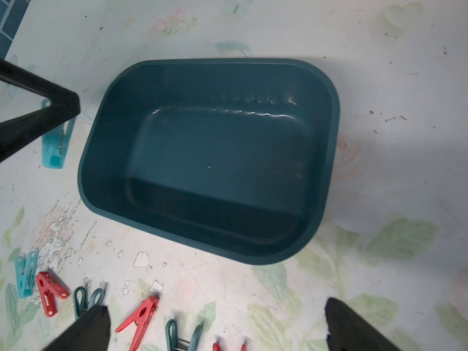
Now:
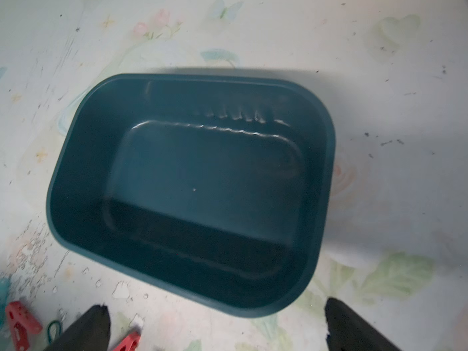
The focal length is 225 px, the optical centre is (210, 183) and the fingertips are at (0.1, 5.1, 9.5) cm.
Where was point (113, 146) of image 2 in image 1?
[135, 130]
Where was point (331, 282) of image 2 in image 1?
[338, 247]
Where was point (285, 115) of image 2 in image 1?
[294, 94]
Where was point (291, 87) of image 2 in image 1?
[302, 65]
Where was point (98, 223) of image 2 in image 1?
[121, 198]
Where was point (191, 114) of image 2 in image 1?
[207, 98]
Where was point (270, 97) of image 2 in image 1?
[280, 77]
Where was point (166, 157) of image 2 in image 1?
[183, 138]
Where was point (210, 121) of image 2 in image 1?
[223, 104]
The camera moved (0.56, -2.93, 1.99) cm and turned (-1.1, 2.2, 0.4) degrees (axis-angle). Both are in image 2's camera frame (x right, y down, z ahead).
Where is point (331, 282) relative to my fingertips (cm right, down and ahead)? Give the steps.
Same point in image 1: (338, 247)
Lens distortion: small
Corrected for the turn = (338, 247) rotated by (1.1, -2.2, -0.4) degrees = (327, 240)
Disparity in y = 240 - 282 = -42 px
Pixels from centre = 240 - 183 = 57 px
Depth = (focal length * move down - pixels from centre * move ahead) / disparity = (225 * (-2.93) - 57 * 1.99) / (-42) = (-659.25 - 113.43) / (-42) = -772.68 / (-42) = 18.4 cm
Right of the camera ≈ 9.9 cm
Down from the camera ≈ 7.6 cm
Offset = (right, down, depth) - fingertips = (9.9, 7.6, 18.4) - (0.1, 5.1, 9.5) = (9.8, 2.5, 8.9) cm
Would closing now pinch that exact spot? no
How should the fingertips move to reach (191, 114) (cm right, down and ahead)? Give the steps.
Same point in image 1: (207, 98)
Lens distortion: small, but non-square pixels can throw off triangulation
Depth by eye ≈ 25.7 cm
Right of the camera ≈ -2.1 cm
Down from the camera ≈ -7.4 cm
Offset = (right, down, depth) - fingertips = (-2.1, -7.4, 25.7) - (0.1, 5.1, 9.5) = (-2.2, -12.5, 16.2) cm
Would closing now pinch that exact spot? no
